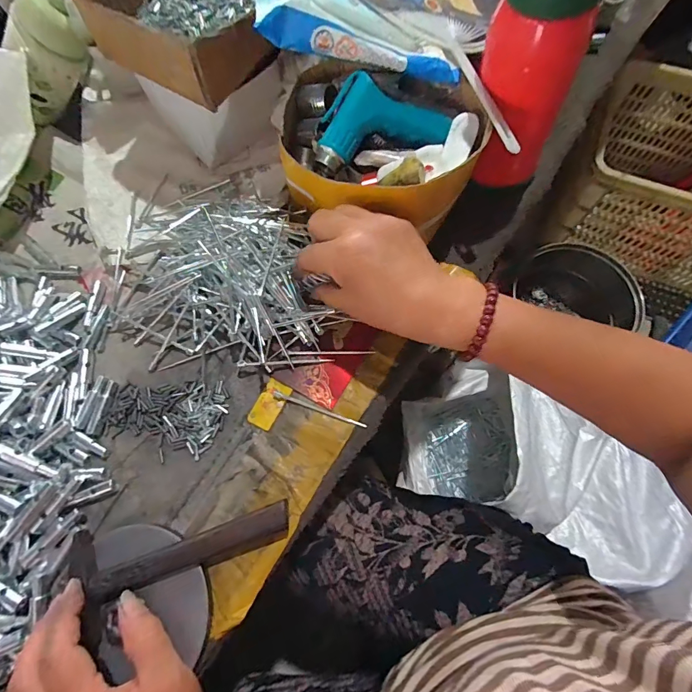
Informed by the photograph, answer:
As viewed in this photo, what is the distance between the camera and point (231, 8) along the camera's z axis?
399mm

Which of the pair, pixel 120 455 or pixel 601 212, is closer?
pixel 120 455

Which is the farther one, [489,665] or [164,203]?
[164,203]

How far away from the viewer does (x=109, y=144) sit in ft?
1.555

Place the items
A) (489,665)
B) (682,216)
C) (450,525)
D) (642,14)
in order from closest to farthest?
1. (489,665)
2. (450,525)
3. (642,14)
4. (682,216)

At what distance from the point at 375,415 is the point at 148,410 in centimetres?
21.2

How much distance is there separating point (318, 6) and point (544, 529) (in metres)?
0.742

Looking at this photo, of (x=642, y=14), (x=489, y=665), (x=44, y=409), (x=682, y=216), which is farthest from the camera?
(x=682, y=216)

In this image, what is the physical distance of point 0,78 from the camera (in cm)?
42.1

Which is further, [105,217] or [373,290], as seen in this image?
[105,217]

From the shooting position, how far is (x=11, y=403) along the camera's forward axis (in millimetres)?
349

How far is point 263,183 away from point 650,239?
1.032m

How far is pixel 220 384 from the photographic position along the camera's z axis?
1.195 ft

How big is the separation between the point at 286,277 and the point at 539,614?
391 mm

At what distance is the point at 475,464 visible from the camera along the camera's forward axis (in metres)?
0.899

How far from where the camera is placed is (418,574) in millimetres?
382

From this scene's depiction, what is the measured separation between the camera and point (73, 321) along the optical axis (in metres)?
0.392

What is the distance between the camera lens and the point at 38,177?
46.0 cm

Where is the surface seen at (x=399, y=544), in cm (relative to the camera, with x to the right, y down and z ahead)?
(5.5, 20.3, 39.2)

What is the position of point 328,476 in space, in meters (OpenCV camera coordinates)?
(-0.015, 0.112, 0.330)

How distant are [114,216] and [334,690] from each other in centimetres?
60.8

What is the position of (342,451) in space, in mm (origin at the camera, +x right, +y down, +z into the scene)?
(-3, 93, 335)

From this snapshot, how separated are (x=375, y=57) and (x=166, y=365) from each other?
0.333 meters
